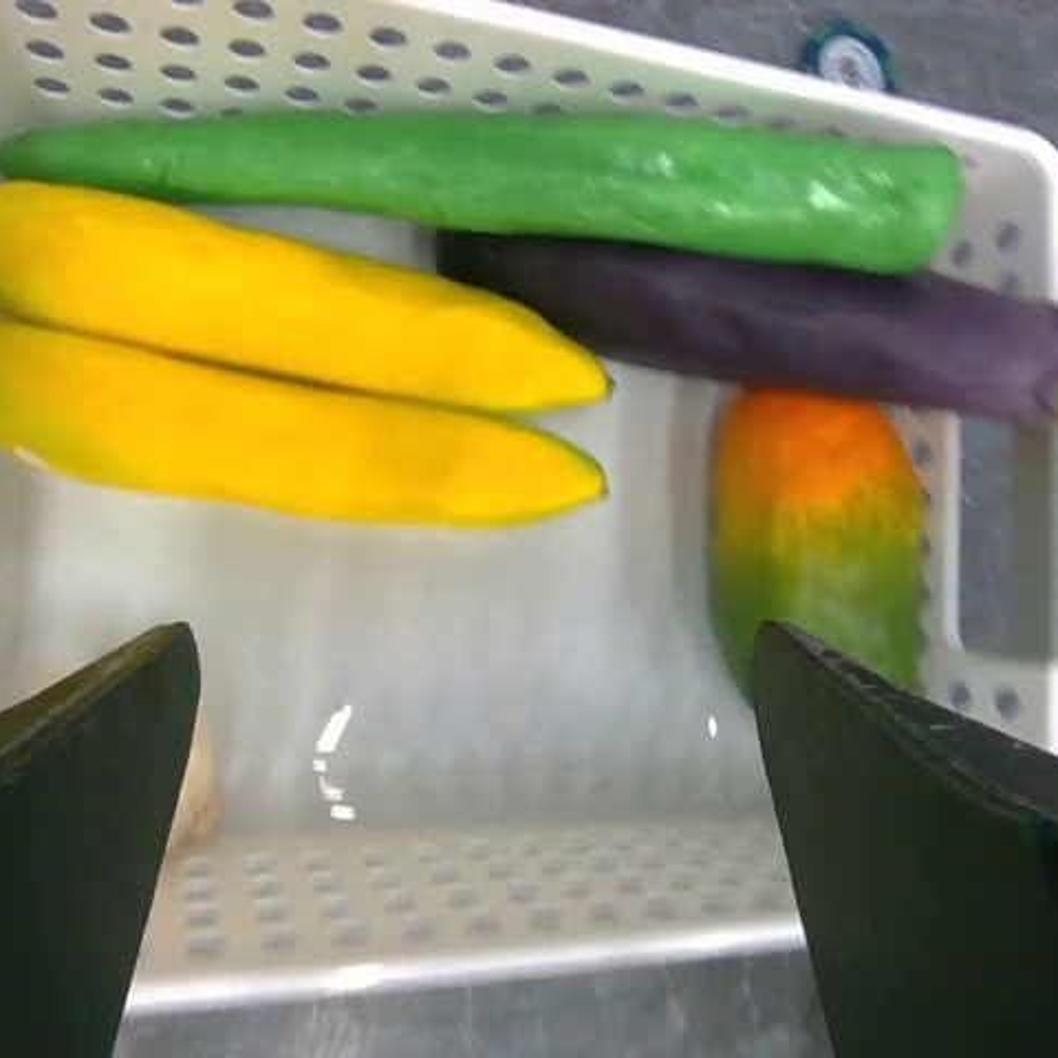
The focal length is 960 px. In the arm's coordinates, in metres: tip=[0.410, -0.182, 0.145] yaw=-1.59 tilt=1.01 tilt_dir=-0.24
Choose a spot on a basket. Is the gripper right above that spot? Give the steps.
Basket: at (501, 821)
Where the gripper would land: (328, 636)
Offset right in the image ≈ 0.054 m
Offset up in the image ≈ -0.056 m
Image right, in the arm's axes = (cos(yaw), sin(yaw)) = (cos(-1.59), sin(-1.59)) = (-0.019, -1.000)
Image up, in the arm's axes = (-sin(yaw), cos(yaw)) = (1.000, -0.019)
Move = offset right * image right + offset up * image up = 0.054 * (-0.019, -1.000) + (-0.056) * (1.000, -0.019) = (-0.057, -0.053) m
Goal = tip + move = (0.410, -0.182) + (-0.057, -0.053) = (0.353, -0.235) m
Distance to move = sqrt((-0.057)^2 + (-0.053)^2) = 0.078 m
Lined up (within 0.02 m)? 0.078 >= 0.02, so no
